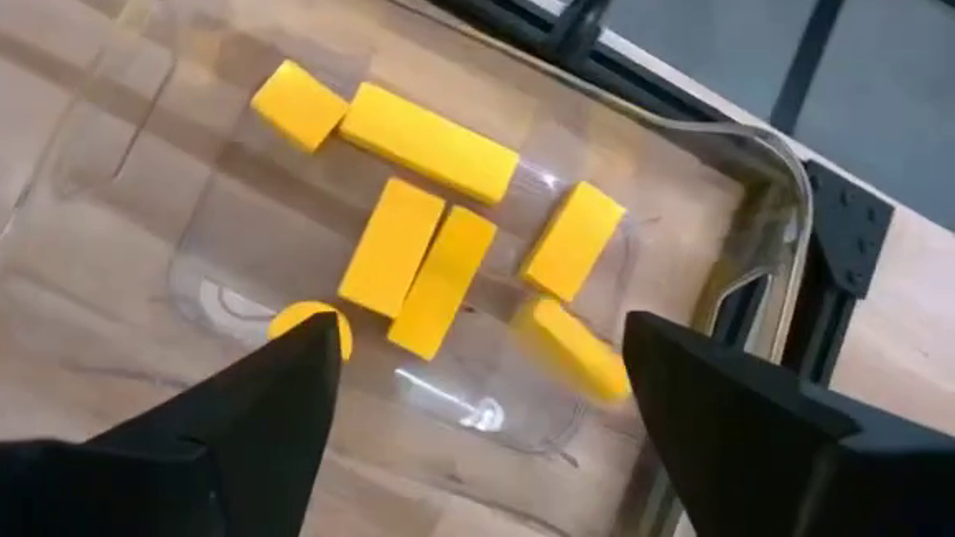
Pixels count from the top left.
(1) Would sliding the small yellow block at 302,107 a little leftward in the image bring it nearer to the yellow bar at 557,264?
Solution: no
(2) If the image is cropped to the columns between its left edge and the yellow bar's center, is the small yellow block at 302,107's center inside the crop?
Solution: yes
